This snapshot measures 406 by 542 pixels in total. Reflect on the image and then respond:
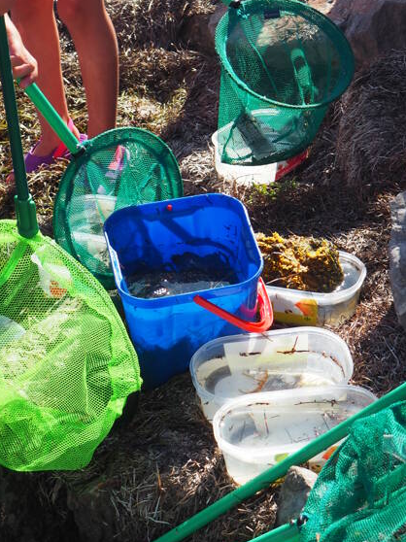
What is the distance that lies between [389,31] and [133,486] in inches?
94.2

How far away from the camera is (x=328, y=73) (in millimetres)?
3422

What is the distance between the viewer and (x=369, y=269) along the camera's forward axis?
9.94 ft

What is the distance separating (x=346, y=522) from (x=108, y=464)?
0.95 meters

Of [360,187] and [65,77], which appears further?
[65,77]

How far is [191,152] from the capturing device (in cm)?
394

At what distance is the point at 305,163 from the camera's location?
364 cm

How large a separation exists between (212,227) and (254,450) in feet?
2.58

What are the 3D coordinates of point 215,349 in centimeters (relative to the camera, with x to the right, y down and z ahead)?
(4, 24, 260)

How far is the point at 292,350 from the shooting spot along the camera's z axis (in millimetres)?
2657

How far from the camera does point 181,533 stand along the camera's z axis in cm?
229

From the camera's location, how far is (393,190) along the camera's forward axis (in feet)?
10.8

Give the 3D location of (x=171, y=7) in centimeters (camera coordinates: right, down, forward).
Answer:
(-17, -145, 470)

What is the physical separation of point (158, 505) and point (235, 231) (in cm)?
91

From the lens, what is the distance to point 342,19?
154 inches

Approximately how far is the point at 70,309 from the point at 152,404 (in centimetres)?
53

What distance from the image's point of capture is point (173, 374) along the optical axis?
2.72 metres

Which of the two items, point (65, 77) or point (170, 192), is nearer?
point (170, 192)

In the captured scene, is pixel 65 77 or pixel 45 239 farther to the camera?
pixel 65 77

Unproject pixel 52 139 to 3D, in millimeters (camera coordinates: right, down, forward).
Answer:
(-669, -587, 3825)

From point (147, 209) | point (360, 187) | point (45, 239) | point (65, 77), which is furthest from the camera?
point (65, 77)

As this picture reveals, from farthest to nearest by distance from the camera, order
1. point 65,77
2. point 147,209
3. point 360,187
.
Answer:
point 65,77
point 360,187
point 147,209

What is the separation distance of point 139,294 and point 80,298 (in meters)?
0.50
